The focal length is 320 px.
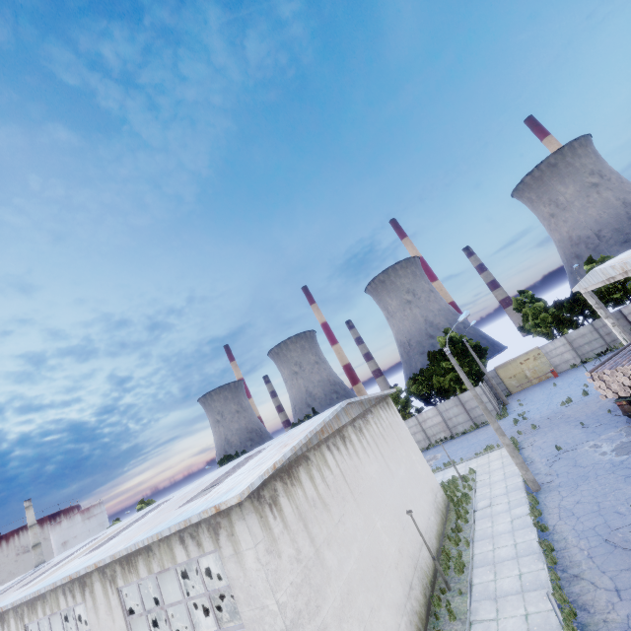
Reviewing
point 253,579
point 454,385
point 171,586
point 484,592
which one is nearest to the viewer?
point 253,579

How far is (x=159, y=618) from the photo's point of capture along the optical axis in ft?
91.1

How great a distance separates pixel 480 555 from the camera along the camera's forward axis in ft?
48.3

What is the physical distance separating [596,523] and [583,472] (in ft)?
15.3

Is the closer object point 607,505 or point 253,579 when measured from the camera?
point 253,579

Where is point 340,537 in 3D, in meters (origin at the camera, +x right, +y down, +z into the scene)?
(0.90, 7.98, 11.32)

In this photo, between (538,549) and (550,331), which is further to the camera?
(550,331)

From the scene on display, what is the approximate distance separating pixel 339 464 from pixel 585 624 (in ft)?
28.5

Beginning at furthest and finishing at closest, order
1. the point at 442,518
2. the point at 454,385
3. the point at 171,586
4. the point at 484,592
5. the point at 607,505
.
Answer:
1. the point at 454,385
2. the point at 171,586
3. the point at 442,518
4. the point at 607,505
5. the point at 484,592

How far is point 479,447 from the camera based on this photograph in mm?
28609

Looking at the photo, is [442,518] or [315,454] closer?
[315,454]

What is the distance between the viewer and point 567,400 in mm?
27531

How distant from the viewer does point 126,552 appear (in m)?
10.4

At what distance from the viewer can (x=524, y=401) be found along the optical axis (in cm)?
3516

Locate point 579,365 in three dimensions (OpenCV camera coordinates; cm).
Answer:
(3153, 595, 3772)

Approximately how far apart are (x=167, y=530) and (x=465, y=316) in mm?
18022

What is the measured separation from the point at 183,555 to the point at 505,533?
1471cm

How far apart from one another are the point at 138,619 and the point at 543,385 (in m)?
46.8

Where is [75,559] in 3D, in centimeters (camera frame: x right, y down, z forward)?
(-1237, 1257, 1625)

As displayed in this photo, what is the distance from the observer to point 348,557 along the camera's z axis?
36.4 ft

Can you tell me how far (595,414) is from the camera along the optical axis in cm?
2281

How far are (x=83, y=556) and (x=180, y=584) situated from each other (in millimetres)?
9417

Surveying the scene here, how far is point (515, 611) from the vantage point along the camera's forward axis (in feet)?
36.3
